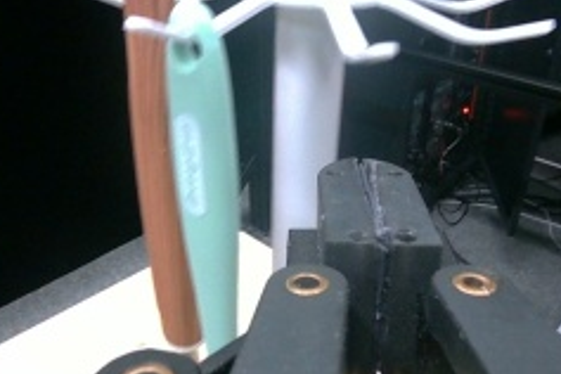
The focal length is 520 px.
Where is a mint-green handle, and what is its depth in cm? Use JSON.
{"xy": [202, 100], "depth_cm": 10.7}
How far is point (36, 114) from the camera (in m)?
1.252
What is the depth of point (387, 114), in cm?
167.4
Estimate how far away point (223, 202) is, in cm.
12.0
